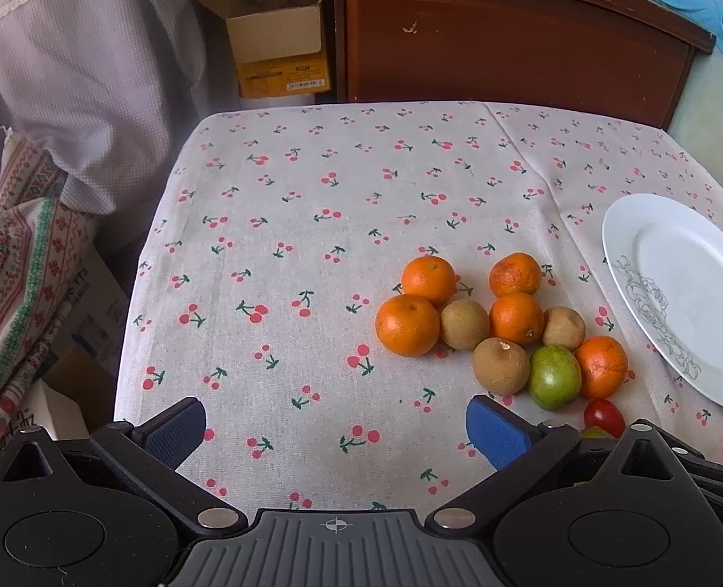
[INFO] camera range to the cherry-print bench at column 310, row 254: 24.6 cm
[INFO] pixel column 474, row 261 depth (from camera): 24.7 cm
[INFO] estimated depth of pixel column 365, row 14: 32.6 cm
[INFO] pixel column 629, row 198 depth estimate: 27.6 cm
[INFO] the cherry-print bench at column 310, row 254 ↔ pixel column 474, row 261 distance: 10.2 cm
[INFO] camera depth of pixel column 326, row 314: 22.0 cm
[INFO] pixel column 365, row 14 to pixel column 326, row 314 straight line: 30.3 cm
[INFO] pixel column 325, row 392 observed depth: 19.2 cm
